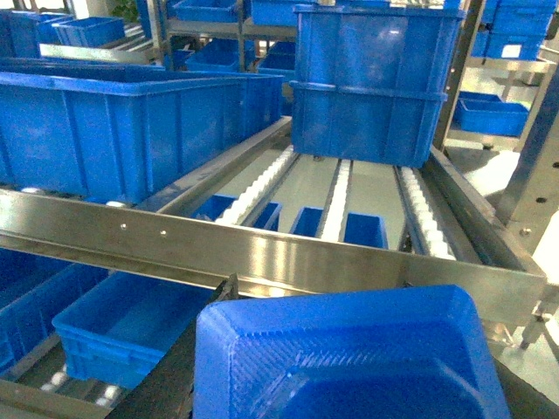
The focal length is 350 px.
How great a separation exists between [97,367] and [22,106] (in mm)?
597

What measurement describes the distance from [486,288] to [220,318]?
1.307ft

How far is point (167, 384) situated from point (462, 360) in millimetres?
57

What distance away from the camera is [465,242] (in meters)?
0.52

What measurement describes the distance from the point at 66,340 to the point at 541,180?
941mm

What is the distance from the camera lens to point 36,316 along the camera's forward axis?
0.90 metres

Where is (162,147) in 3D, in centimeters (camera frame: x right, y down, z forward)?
(-19.0, -10.9, 53.7)

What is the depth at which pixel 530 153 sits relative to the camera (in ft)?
1.45

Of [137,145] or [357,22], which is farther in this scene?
[357,22]

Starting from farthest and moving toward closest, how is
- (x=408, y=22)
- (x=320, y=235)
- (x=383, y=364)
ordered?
(x=408, y=22), (x=320, y=235), (x=383, y=364)

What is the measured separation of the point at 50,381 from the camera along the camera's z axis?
2.711ft

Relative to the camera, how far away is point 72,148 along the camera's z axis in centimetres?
49.1

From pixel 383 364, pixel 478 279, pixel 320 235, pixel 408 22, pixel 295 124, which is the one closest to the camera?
pixel 383 364

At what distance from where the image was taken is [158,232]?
448 millimetres

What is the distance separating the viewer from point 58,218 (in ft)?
1.55

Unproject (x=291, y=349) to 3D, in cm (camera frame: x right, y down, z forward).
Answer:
(0.1, 2.4, 6.5)

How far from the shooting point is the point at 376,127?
0.81 m

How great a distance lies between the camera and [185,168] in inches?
24.71

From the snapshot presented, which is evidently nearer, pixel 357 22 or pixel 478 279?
pixel 478 279

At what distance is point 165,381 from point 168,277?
431mm

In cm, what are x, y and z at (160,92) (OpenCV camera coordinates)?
(-17.7, -17.7, 49.3)

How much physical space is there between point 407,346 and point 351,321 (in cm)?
1.1
